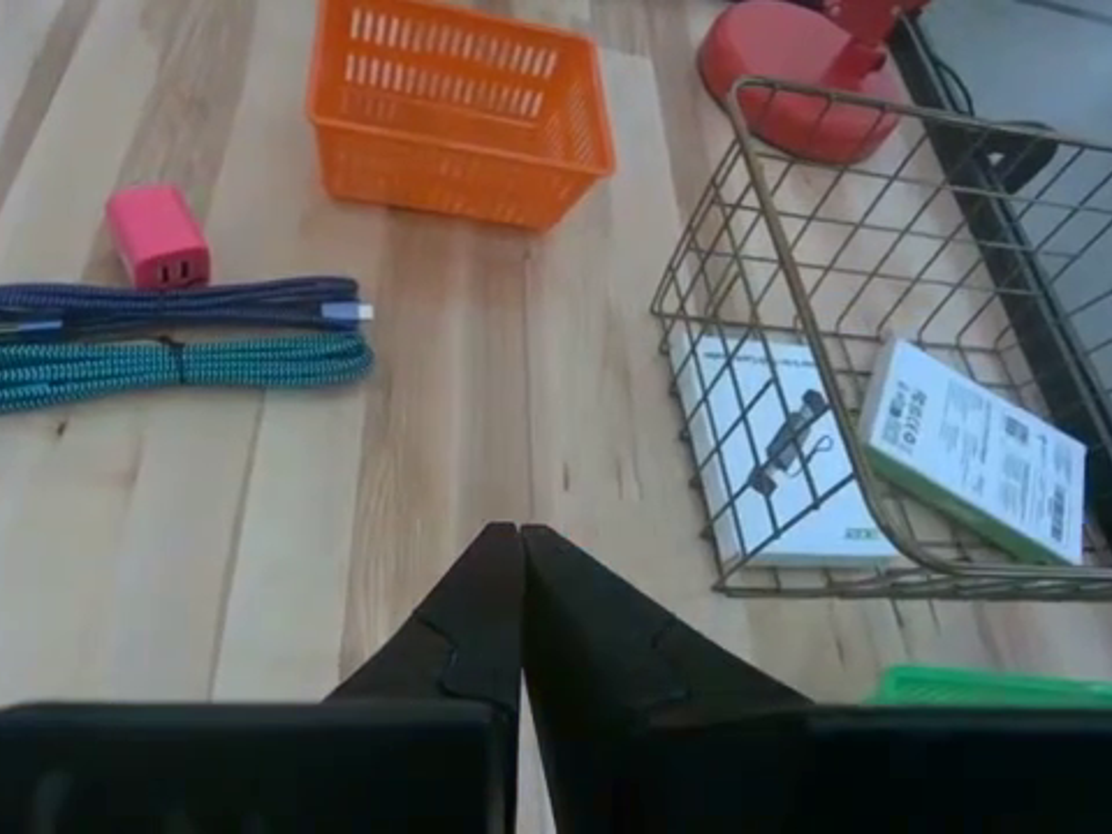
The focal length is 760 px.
(1) Of the white box @ column 962, row 448 and the pink plug block @ column 149, row 218, which is smaller once you account for perspective?
Solution: the pink plug block
(2) Which way should someone move the pink plug block @ column 149, row 218 so it appears centred left-to-right in the photo, with the camera unchanged?
Solution: right
(3) Toward the pink plug block @ column 149, row 218: must the white box @ column 962, row 448 shift left or right in the frame?
Solution: left
(4) Which side is the pink plug block @ column 149, row 218 on compared to the orange basket @ column 457, row 93 in the image, right or left?
Solution: left
(5) Answer up or down. In the frame, which way is the white box @ column 962, row 448 from the pink plug block @ column 149, row 218?
Solution: down
(6) In the image, to move the white box @ column 962, row 448 to the orange basket @ column 457, row 93, is the direction down or up?
Solution: up
